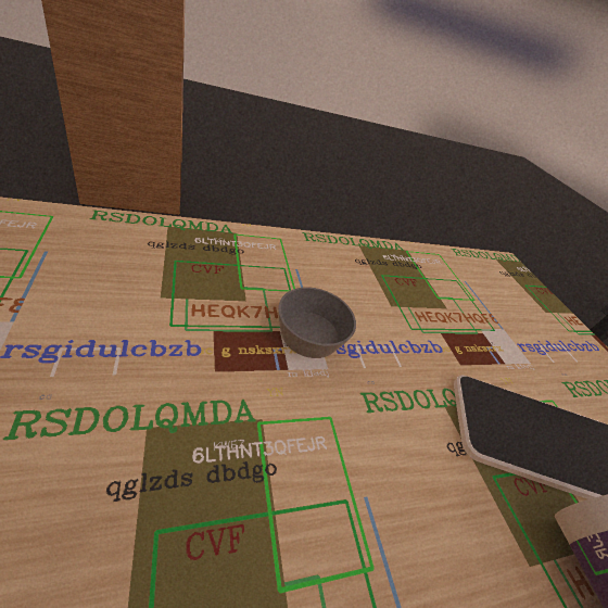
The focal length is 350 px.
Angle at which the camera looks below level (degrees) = 41
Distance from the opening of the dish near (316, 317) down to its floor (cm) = 2.1
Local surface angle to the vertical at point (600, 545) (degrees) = 13
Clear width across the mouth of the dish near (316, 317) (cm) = 5.9
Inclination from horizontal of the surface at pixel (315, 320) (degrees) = 1
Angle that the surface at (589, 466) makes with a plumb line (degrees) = 90
